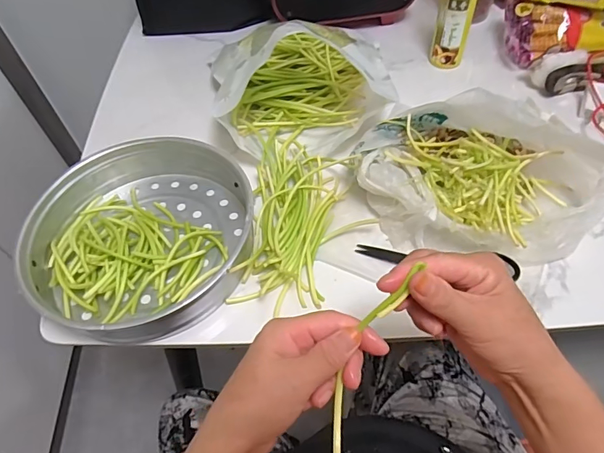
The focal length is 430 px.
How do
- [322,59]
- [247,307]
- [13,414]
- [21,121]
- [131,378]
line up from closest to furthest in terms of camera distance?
[247,307] → [322,59] → [13,414] → [21,121] → [131,378]

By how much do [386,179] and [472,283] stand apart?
229 millimetres

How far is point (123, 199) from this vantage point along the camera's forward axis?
58.3 cm

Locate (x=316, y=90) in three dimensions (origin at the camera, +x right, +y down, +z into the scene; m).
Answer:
(0.022, -0.202, 0.644)

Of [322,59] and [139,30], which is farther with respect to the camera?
[139,30]

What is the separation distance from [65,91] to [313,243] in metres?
1.010

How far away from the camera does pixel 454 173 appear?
50.1cm

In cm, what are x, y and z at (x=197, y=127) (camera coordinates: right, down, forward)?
(-17.0, -16.1, 70.2)

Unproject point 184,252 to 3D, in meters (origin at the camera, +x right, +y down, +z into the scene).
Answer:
(-0.140, 0.031, 0.517)

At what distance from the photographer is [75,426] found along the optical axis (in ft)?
3.710

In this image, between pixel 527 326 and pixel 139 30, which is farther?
pixel 139 30

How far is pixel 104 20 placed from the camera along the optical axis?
1.145 meters

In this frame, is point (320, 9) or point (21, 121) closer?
point (320, 9)

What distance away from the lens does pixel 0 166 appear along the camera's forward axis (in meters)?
0.980

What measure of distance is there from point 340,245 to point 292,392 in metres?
0.270

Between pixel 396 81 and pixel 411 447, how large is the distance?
564mm

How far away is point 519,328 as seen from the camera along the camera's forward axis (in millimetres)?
269

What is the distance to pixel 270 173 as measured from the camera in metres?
0.569

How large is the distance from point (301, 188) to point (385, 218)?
0.362 ft

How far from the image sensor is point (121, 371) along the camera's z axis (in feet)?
4.064

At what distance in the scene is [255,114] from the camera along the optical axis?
651 millimetres

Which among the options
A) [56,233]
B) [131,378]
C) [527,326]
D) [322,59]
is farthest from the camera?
[131,378]

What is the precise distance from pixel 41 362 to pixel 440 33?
43.04 inches
